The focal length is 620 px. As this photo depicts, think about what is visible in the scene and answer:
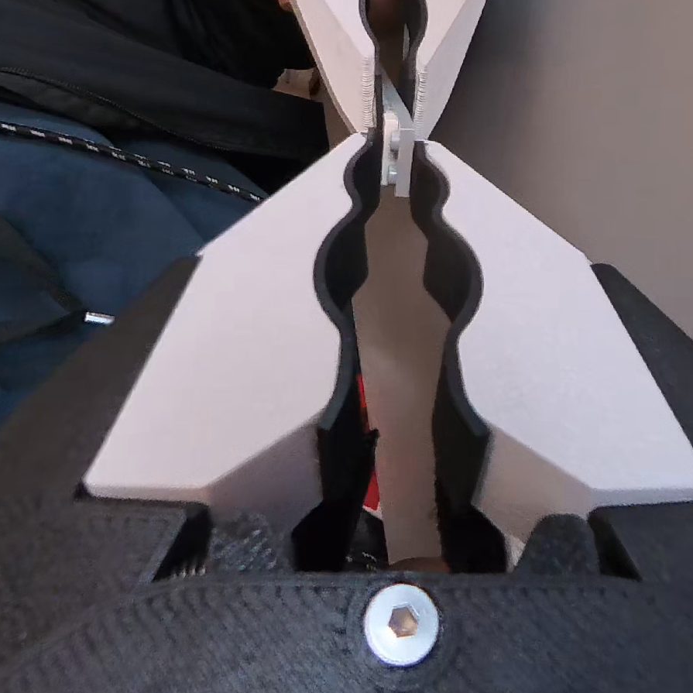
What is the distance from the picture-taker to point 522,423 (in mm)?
74

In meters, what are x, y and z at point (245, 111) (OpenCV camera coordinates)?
(-0.064, -0.152, 0.381)

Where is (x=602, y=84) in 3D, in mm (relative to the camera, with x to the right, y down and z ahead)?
(78, -79, 170)

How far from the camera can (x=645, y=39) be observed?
0.508 feet

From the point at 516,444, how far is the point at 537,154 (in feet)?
0.50

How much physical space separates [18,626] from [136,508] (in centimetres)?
1.2

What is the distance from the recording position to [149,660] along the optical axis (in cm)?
5.7

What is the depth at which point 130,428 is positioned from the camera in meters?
0.08

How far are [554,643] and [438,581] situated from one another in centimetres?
1.0

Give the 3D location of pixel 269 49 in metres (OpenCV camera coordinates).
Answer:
(-0.051, -0.200, 0.388)

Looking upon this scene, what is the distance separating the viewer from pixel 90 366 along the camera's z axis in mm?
83

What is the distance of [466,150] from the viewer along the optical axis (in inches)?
9.28

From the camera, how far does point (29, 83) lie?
0.33 meters

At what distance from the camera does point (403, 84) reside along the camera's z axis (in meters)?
0.16

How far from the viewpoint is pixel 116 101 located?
0.35 meters
